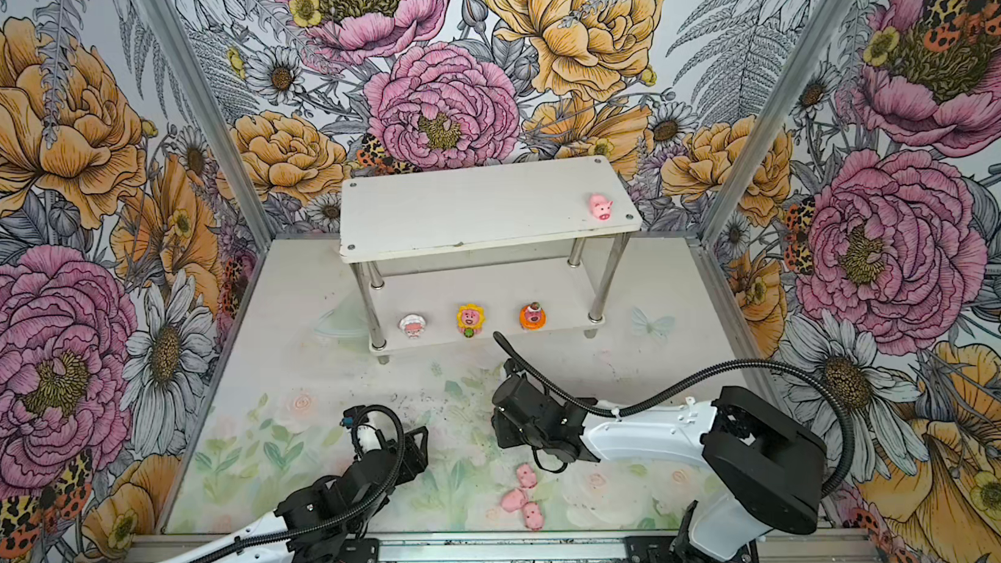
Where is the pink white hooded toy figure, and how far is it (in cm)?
(412, 324), 90.9 cm
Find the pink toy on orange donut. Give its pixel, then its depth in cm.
(533, 317), 93.5 cm
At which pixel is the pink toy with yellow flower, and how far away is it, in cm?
(470, 318), 93.1 cm
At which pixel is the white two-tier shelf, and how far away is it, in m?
(532, 250), 1.211 m
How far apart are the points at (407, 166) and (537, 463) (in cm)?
71.3
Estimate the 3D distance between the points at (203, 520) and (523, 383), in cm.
60.8
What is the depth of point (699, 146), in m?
1.077
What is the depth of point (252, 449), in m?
0.870
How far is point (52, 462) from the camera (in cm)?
62.3
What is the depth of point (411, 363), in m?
0.983
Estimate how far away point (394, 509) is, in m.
0.806
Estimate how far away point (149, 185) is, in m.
0.808
